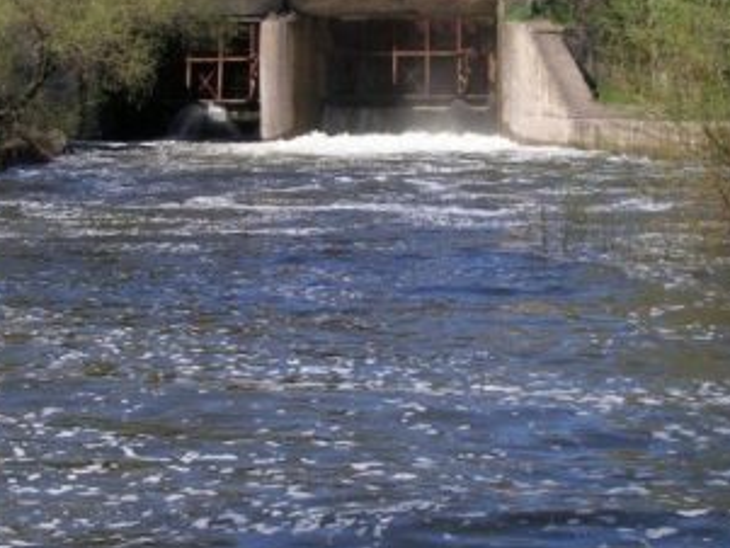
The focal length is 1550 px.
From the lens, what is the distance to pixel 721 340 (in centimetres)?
1297

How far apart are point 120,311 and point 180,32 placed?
1456 inches

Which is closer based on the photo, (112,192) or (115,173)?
(112,192)

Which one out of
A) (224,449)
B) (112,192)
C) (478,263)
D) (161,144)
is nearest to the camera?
(224,449)

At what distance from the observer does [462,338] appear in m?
13.3

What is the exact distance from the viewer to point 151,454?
30.3 feet

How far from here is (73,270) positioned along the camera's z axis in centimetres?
1785

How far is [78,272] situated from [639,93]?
24.2ft

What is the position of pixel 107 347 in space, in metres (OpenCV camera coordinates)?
(-2.13, 0.61, 12.81)

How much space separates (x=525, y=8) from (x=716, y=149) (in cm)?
3253

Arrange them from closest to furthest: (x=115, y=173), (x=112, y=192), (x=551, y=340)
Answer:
(x=551, y=340) → (x=112, y=192) → (x=115, y=173)

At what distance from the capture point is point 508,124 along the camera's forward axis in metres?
50.4

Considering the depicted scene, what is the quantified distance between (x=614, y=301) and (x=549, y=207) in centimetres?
1051

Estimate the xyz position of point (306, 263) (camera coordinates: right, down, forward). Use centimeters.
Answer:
(-70, -13, 1855)

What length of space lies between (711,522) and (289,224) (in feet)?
52.6

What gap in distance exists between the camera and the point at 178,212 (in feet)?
84.4

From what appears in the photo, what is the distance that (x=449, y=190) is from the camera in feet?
98.3

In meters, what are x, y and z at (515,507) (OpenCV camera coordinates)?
(0.77, 1.20, 8.06)

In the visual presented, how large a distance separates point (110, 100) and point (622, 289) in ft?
125

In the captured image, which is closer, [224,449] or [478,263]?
[224,449]

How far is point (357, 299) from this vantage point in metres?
15.5

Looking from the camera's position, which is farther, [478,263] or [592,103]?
[592,103]

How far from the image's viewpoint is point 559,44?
1833 inches
